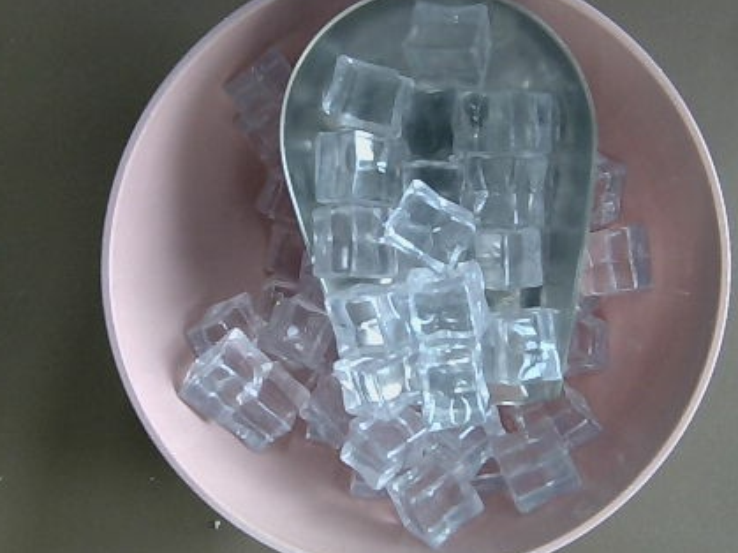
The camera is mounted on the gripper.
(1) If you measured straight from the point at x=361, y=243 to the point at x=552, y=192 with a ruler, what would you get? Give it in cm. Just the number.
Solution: 6.5
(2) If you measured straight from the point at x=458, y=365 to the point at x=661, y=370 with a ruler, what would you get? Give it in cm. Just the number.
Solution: 7.4
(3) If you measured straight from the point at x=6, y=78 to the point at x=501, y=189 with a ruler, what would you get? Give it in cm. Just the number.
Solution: 22.6
